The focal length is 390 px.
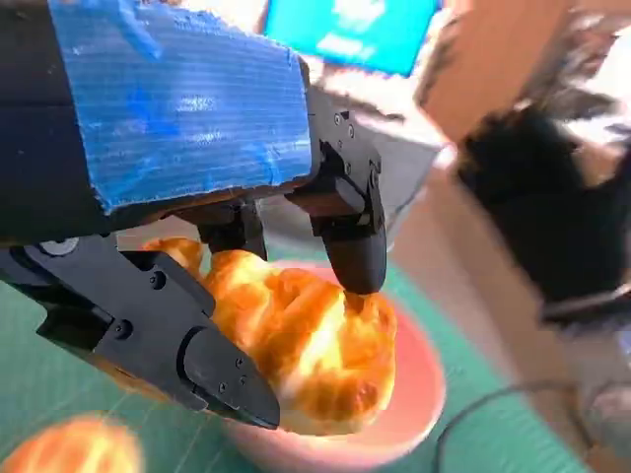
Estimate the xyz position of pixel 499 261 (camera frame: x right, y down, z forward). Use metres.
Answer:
(1.134, 0.139, 2.357)

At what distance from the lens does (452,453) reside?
36.9 centimetres

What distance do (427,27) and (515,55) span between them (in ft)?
6.67

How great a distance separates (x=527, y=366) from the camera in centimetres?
163.2

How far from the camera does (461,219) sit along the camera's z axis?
108.08 inches

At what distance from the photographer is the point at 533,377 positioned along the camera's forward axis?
1.59m

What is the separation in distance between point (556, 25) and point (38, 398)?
11.025 ft

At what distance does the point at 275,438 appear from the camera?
0.23 m

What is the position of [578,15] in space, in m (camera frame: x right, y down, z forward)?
(1.725, -1.463, 2.505)

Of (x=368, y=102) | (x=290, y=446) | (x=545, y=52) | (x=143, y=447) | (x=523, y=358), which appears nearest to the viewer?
(x=290, y=446)

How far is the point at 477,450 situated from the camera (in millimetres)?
381

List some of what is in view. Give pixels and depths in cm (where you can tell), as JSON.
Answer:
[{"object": "bowl", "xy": [414, 404], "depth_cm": 31.4}, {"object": "bread", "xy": [307, 349]}]

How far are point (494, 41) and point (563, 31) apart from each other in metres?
0.50

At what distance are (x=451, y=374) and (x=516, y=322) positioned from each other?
64.90 inches

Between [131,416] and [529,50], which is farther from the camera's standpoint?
[529,50]

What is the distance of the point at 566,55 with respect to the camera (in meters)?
2.58

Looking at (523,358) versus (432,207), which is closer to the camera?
(523,358)

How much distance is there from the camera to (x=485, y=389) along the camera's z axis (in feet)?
1.51
